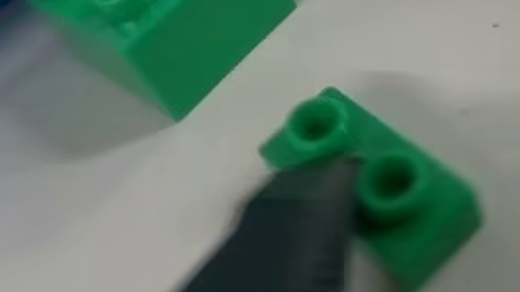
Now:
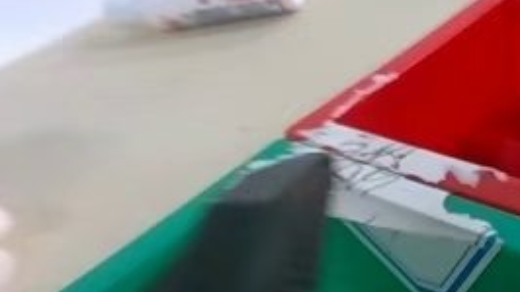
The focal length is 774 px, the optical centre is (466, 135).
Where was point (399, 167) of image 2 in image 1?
out of view
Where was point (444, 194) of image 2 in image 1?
out of view
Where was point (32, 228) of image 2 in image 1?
out of view
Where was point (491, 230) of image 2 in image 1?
out of view
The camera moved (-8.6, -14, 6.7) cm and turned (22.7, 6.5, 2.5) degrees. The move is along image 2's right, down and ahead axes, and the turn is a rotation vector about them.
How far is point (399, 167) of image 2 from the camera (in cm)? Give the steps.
Same point in image 1: out of view, so can't triangulate
Depth by eye ≈ 22.8 cm
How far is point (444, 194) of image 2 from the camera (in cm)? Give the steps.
Same point in image 1: out of view, so can't triangulate
Depth by eye ≈ 21.2 cm
